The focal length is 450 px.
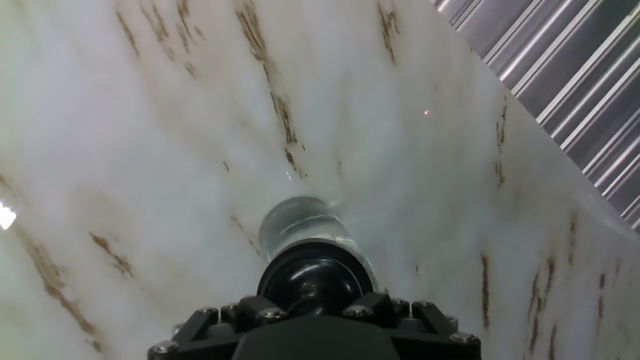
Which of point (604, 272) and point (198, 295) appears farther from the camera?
point (604, 272)

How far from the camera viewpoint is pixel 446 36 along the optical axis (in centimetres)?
33.5

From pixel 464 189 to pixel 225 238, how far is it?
0.664ft

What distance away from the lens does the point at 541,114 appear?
384mm

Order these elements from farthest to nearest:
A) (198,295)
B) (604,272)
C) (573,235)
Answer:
(604,272) > (573,235) > (198,295)

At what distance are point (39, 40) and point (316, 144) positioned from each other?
185 mm

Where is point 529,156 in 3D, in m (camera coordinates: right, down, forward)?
(0.179, -0.017, 0.393)

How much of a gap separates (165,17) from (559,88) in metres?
0.31

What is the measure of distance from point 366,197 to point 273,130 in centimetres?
9.5

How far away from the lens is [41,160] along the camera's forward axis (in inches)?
11.38

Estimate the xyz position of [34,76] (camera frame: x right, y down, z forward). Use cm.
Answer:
(-17.3, -6.0, 27.2)

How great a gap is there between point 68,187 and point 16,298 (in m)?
0.09

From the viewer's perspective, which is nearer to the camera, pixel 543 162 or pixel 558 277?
pixel 543 162

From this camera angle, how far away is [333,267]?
0.21 metres

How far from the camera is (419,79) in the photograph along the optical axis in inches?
13.40

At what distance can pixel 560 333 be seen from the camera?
1.583 feet

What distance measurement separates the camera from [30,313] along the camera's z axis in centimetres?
32.0

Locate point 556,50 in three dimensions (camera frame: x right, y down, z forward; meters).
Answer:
(0.189, -0.102, 0.368)

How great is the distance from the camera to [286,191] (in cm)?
34.3

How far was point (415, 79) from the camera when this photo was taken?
0.34 m

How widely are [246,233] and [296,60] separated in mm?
134

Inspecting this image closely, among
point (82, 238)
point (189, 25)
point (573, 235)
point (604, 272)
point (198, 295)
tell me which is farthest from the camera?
point (604, 272)

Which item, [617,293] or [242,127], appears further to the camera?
[617,293]
